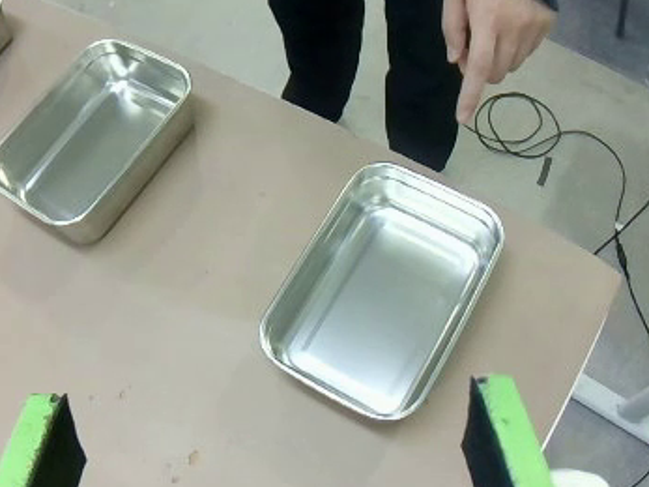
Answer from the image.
Looking at pixel column 214, row 133 and pixel column 288, row 19, the camera sits closer to pixel column 214, row 133.
Seen from the camera, pixel column 648, row 36 lies at a depth of 1.79 metres.
The distance of pixel column 279, row 6 from pixel column 272, row 88 is about 0.55 metres.
From the camera's viewpoint, the closer of pixel column 143, row 354 and pixel column 272, row 88 is pixel column 143, row 354.
Measured from the camera, pixel column 279, row 6 is 1.25 metres away.
Going straight from pixel column 143, row 354 to pixel column 288, row 19 covers 0.93 metres.
